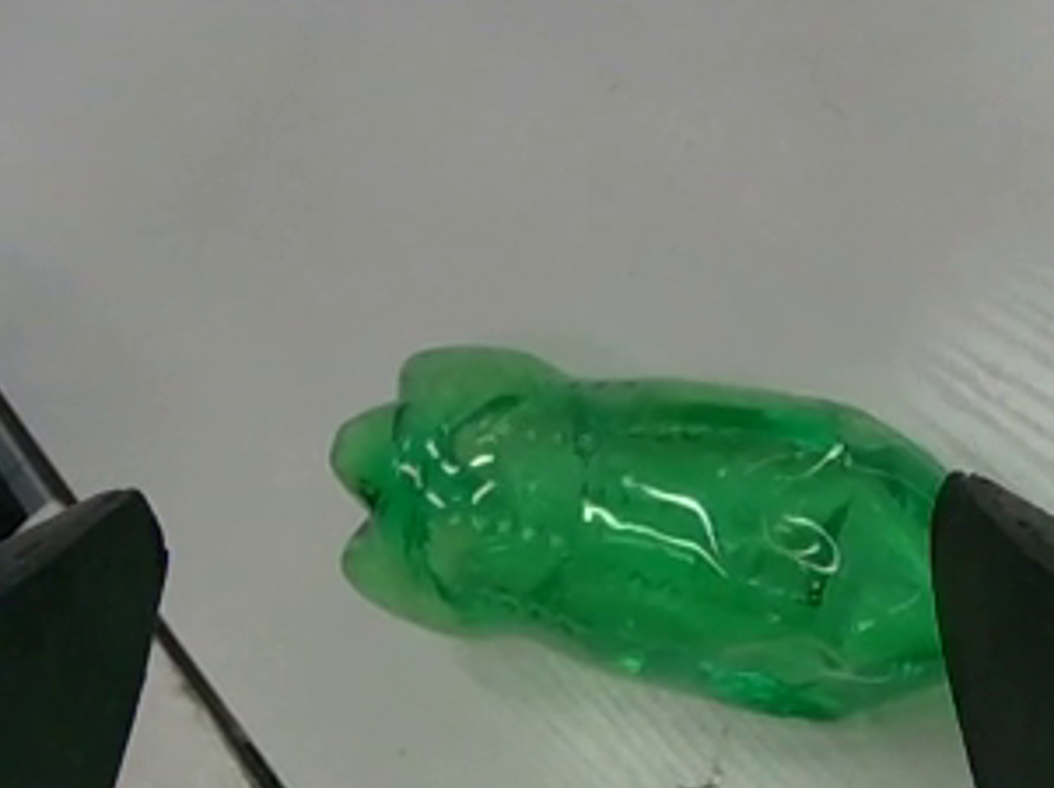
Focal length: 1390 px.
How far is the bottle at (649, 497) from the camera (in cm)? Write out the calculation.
Physical span ≈ 5.7 cm
Edges: (621, 669), (668, 382)
Span in pixels = sqrt((668 - 621)^2 + (669 - 382)^2) = 291 px
Distance from the camera = focal length * physical span / span in pixels = 1390 * 5.7 / 291 = 27.2 cm
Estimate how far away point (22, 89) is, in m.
0.511
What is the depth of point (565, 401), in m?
0.284
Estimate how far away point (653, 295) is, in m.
0.337
